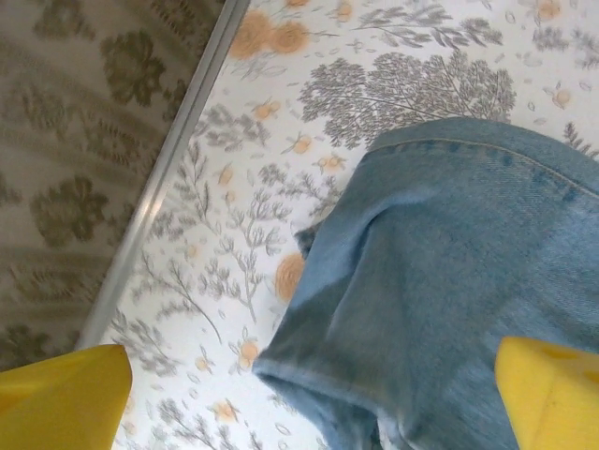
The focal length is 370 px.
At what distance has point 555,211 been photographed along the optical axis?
216 mm

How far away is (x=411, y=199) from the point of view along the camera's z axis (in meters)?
0.237

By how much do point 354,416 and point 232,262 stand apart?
14.2 centimetres

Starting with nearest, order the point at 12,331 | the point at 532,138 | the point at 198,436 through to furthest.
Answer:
the point at 532,138
the point at 198,436
the point at 12,331

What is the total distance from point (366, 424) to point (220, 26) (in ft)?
1.300

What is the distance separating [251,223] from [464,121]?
171mm

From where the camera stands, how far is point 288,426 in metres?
0.255

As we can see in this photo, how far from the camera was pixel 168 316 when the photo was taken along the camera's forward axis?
29.7 centimetres

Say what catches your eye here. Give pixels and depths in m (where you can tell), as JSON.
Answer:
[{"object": "trousers", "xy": [468, 263], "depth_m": 0.231}, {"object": "metal wall rail", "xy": [160, 187]}, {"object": "hem", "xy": [350, 390]}]

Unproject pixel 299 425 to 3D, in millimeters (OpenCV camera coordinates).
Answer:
(-3, 139, 254)

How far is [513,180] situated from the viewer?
0.706 feet

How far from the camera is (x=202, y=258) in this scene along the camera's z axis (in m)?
0.297

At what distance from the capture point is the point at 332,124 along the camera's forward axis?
0.284 meters

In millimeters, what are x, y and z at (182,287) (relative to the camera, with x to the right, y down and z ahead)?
(-98, 50, 298)

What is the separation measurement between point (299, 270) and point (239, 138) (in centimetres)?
12.3

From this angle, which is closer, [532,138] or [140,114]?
[532,138]

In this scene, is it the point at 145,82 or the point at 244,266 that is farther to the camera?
the point at 145,82

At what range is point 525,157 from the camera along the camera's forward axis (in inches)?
8.66
